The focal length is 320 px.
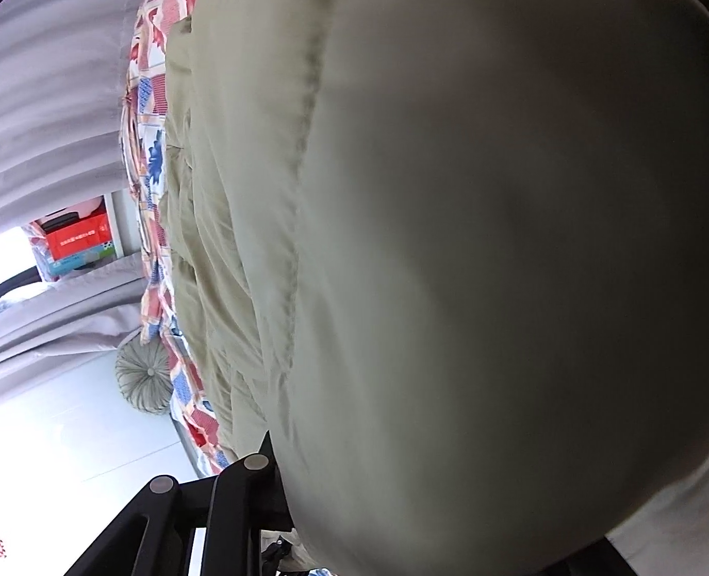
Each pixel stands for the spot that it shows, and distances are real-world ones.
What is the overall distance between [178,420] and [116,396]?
325mm

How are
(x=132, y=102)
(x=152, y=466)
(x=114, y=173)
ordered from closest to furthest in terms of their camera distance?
(x=132, y=102), (x=114, y=173), (x=152, y=466)

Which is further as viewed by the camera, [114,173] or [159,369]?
[159,369]

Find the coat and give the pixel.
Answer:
[486, 280]

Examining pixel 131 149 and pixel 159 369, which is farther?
pixel 159 369

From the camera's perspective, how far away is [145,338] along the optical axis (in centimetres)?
102.7

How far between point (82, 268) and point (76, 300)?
0.943 feet

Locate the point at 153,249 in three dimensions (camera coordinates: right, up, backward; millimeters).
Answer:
(-616, 133, -831)

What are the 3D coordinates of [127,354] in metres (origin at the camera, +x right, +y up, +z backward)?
(-0.959, -0.254, -1.062)

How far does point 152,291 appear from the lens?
3.006 feet

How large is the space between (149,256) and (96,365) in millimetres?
694

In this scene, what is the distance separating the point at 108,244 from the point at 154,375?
2.262 ft

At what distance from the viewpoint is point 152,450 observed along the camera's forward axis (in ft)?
3.186

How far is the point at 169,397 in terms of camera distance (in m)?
1.059

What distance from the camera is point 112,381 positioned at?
1.036m

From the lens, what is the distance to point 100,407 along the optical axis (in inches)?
37.53

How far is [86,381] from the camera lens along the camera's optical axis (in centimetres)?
97.9

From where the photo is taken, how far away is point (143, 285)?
115.9 centimetres
